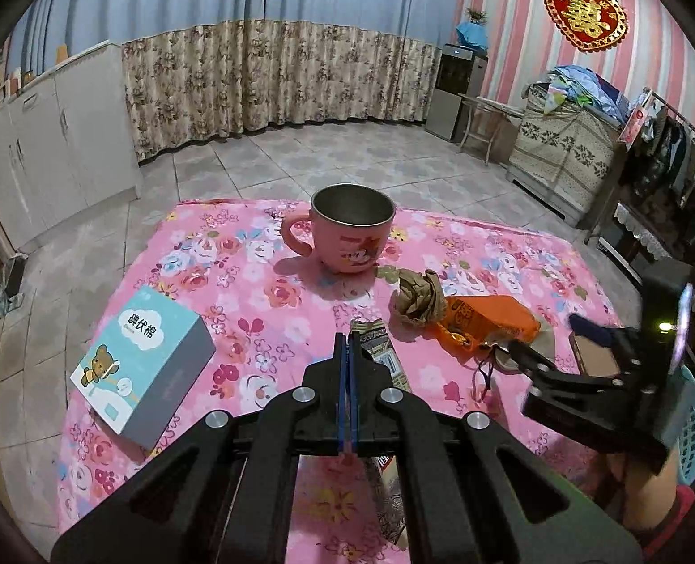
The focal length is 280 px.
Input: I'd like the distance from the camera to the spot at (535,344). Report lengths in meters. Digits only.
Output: 0.223
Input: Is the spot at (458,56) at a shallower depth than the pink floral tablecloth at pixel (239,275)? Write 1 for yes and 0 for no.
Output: 0
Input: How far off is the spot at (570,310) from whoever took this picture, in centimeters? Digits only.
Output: 27.9
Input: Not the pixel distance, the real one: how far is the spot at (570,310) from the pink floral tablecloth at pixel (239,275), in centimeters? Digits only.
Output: 41.0
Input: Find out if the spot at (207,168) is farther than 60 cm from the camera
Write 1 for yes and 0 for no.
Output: 1
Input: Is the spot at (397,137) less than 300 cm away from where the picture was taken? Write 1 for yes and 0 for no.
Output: 1
